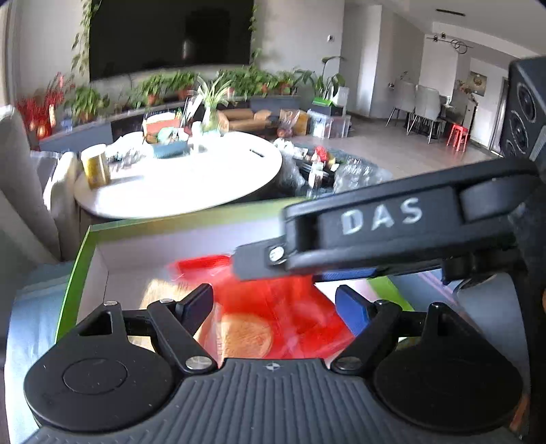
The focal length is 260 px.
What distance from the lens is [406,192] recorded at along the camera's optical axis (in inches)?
2.38

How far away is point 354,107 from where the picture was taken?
12.335ft

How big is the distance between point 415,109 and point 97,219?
4254 mm

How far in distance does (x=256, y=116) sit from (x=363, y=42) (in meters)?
2.598

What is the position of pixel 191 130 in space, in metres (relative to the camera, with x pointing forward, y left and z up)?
(1.043, 0.362, 0.441)

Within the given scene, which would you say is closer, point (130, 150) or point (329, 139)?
point (130, 150)

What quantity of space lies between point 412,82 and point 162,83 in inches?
174.65

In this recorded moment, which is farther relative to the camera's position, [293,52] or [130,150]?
[293,52]

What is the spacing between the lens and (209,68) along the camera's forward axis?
6.653ft

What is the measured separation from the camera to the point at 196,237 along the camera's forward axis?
0.292 metres

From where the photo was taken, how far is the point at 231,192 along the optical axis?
0.652 m

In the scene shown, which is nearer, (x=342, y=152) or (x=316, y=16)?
(x=342, y=152)

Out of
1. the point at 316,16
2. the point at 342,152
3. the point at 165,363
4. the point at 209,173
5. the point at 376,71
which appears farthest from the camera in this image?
the point at 376,71

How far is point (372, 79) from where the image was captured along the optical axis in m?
3.301

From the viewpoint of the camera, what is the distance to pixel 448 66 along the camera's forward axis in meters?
3.275

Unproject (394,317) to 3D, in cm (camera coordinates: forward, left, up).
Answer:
(8.2, -4.5, -3.2)

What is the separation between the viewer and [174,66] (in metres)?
1.831

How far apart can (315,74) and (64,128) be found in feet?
8.849

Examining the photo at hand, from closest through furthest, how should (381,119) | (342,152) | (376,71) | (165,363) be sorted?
(165,363) → (342,152) → (376,71) → (381,119)

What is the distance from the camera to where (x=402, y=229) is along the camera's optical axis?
2.42 inches

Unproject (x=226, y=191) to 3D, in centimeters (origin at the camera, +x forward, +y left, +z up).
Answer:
(65.5, 12.1, 9.8)

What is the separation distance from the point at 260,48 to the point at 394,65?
2.659 meters

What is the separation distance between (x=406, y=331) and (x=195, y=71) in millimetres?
2547
